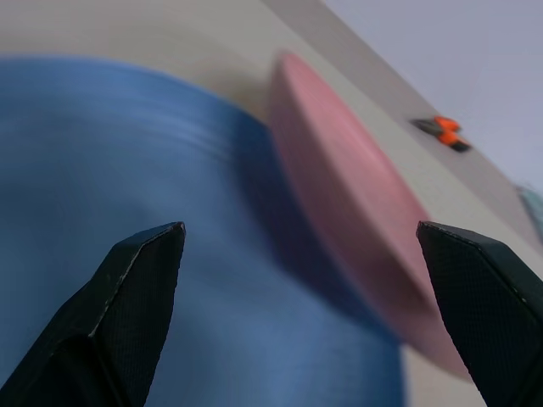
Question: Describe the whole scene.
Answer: Two dark gripper fingers frame a close, blurry view of a pink dish-like object tilted on its edge over a flat blue surface. The blue surface lies on a pale beige one, and a small orange and black object sits farther back near a light wall or background. A bit of something teal shows at the right edge.

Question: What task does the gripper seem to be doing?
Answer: Picking up or placing a pink dish

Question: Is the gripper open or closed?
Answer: The gripper is open, with its two dark fingers spread apart.

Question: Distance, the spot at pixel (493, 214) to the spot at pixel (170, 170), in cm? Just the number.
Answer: 42.2

